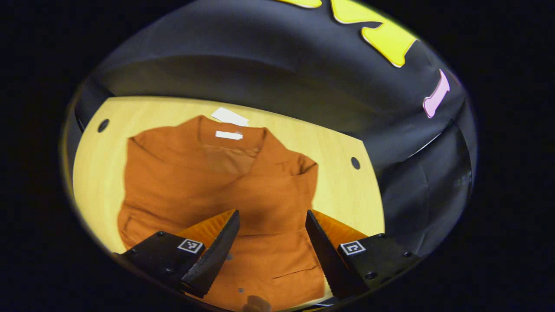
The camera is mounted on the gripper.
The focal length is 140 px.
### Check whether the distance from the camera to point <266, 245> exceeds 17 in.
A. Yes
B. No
B

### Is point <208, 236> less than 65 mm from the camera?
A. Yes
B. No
B

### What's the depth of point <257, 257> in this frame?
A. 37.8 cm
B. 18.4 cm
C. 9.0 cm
B

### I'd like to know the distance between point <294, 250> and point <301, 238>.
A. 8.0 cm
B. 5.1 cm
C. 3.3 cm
C

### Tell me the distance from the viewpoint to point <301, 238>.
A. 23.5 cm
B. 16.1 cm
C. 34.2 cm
A

